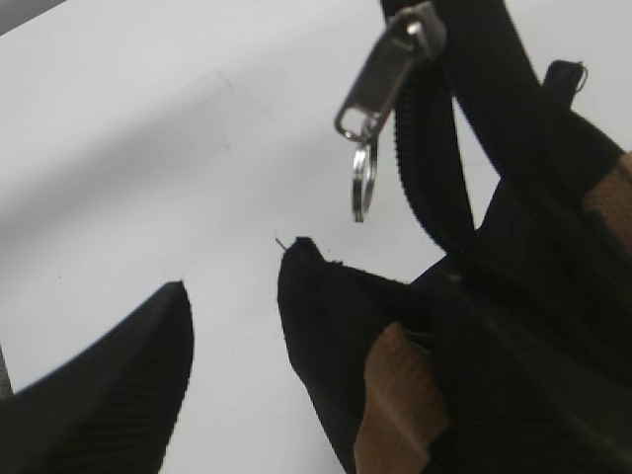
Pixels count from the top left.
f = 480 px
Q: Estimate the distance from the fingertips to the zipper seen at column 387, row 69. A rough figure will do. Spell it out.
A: Six centimetres.
